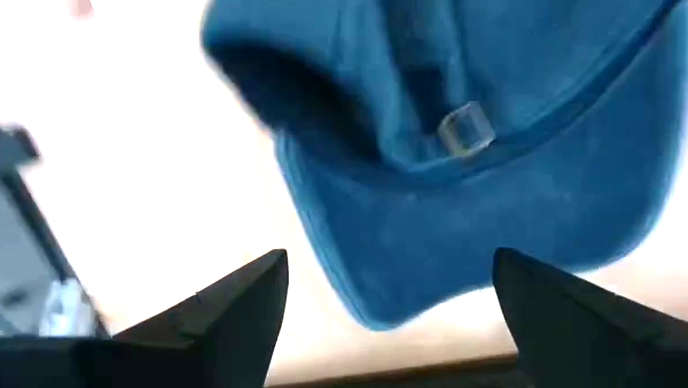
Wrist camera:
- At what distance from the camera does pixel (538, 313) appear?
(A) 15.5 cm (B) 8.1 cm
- B
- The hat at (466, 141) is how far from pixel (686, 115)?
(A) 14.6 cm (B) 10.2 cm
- B
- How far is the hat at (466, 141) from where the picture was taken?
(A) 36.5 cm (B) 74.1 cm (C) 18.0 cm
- C
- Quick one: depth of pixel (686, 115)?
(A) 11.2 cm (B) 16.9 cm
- B
